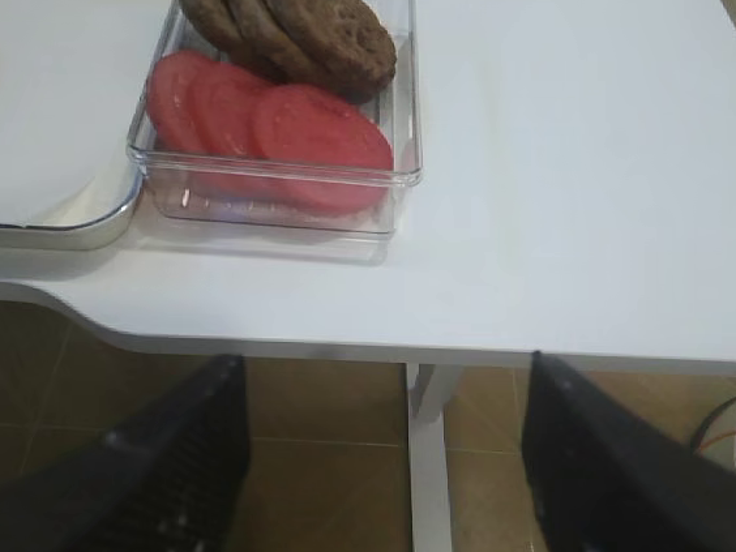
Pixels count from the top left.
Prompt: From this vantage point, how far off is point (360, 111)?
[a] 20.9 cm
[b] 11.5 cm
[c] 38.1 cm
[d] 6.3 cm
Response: [c]

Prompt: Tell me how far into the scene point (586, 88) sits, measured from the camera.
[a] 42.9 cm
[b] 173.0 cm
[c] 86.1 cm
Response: [a]

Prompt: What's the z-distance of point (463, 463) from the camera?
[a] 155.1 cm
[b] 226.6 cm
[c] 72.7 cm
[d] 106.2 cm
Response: [d]

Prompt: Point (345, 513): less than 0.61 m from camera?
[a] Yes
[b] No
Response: [b]

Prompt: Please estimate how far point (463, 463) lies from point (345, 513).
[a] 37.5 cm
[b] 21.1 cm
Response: [b]

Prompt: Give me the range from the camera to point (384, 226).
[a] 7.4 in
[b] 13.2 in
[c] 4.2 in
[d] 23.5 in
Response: [b]

